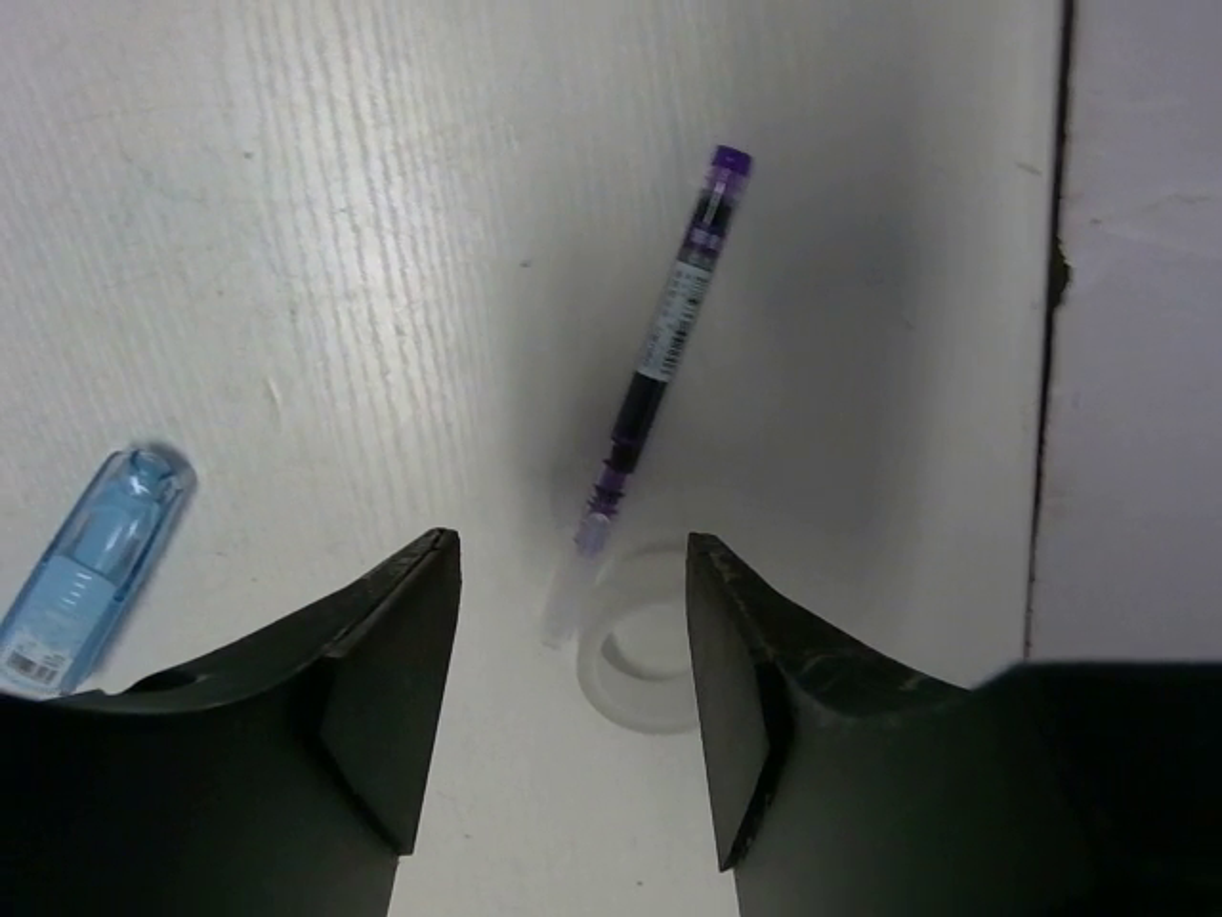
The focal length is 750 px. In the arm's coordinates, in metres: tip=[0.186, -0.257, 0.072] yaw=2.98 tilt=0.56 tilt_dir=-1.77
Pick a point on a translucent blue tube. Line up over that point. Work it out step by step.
Translucent blue tube: pixel (79, 593)
Going straight down, the gripper lands at: (574, 452)
Error right in the image ≈ -0.138 m
Error up in the image ≈ -0.037 m
Image right, in the arm's axes = (cos(yaw), sin(yaw)) = (cos(2.98), sin(2.98)) = (-0.987, 0.161)
Image up, in the arm's axes = (-sin(yaw), cos(yaw)) = (-0.161, -0.987)
Move = error right · image right + error up · image up = -0.138 · (-0.987, 0.161) + (-0.037) · (-0.161, -0.987) = (0.142, 0.014) m
Goal = tip + move = (0.186, -0.257) + (0.142, 0.014) = (0.328, -0.243) m
Length of the move = √(0.142² + 0.014²) = 0.143 m
Lined up before moving (within 0.02 m)? 0.143 ≥ 0.02, so no
